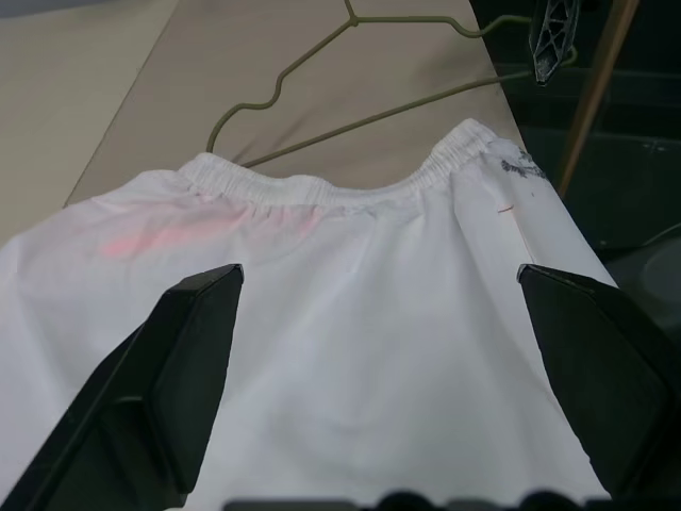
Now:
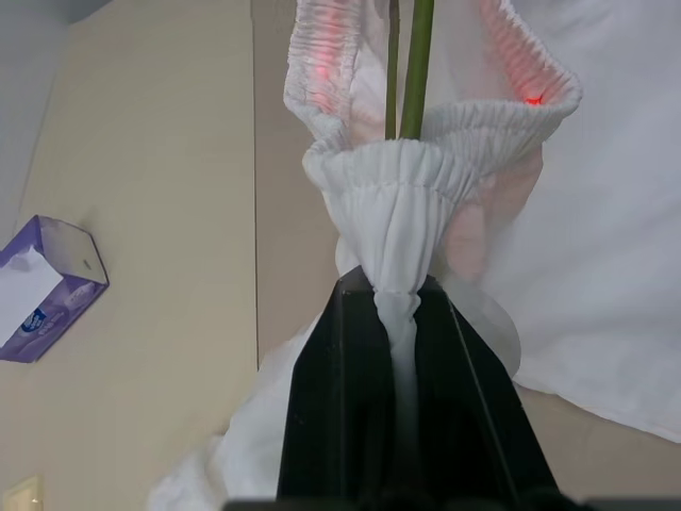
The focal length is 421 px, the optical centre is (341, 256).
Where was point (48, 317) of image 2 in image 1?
out of view
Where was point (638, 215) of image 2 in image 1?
[375, 353]
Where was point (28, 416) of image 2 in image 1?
out of view
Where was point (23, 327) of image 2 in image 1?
out of view
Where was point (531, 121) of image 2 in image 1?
moved
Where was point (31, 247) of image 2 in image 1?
out of view
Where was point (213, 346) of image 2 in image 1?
out of view
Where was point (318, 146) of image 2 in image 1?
moved
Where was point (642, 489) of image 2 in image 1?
out of view
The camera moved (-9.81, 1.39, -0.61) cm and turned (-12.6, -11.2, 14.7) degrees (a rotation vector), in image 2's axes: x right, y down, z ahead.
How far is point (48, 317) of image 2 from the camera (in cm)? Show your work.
In image 1: out of view, so can't triangulate
Estimated depth ≈ 37.9 cm
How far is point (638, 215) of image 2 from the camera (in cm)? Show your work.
In image 1: (375, 353)
Lens distortion: small
Without the rotation = (375, 353) rotated by (12.6, 11.2, -14.7) degrees = (470, 239)
Shift in x = 470 − 638 = -168 px
Pixels from centre = 470 − 341 = 129 px
Depth = (focal length × move right − pixels from centre × move ahead) ÷ shift = (421 × (-9.81) − 129 × (-0.61)) ÷ (-168) = (-4130.01 − (-78.69)) ÷ (-168) = -4051.32 ÷ (-168) = 24.1 cm
